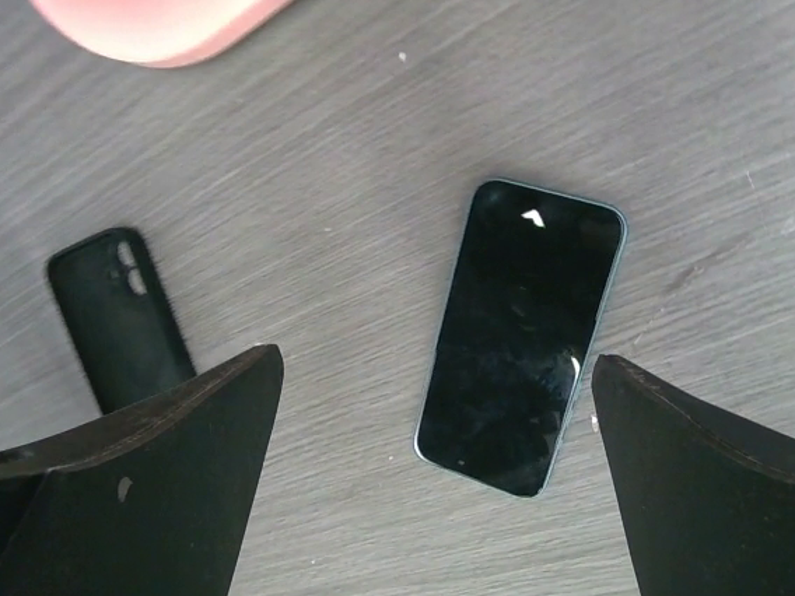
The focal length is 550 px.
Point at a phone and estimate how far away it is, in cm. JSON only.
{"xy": [540, 249], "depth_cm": 24.4}
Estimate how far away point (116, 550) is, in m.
0.078
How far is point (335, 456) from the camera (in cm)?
30.8
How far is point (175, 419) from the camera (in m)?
0.095
